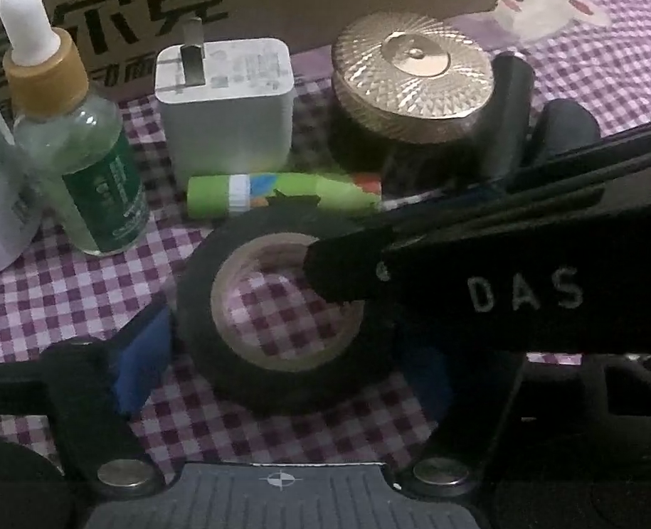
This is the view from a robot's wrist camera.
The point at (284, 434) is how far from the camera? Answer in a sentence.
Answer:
The point at (284, 434) has a depth from the camera of 15 cm.
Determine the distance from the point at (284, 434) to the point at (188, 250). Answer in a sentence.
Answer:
The vector from the point at (284, 434) to the point at (188, 250) has a length of 7 cm.
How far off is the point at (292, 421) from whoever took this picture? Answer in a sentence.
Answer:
Along the camera's viewing axis, the point at (292, 421) is 15 cm out.
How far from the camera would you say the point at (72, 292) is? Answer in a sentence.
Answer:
The camera is separated from the point at (72, 292) by 17 cm.
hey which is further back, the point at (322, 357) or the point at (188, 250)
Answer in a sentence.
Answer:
Between the point at (322, 357) and the point at (188, 250), the one lying at greater depth is the point at (188, 250).
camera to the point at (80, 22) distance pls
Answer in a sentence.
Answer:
The camera sees the point at (80, 22) at a depth of 16 cm.
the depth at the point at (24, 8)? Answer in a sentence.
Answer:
The point at (24, 8) is at a depth of 10 cm.
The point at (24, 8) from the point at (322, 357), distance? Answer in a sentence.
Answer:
The point at (24, 8) and the point at (322, 357) are 12 cm apart.
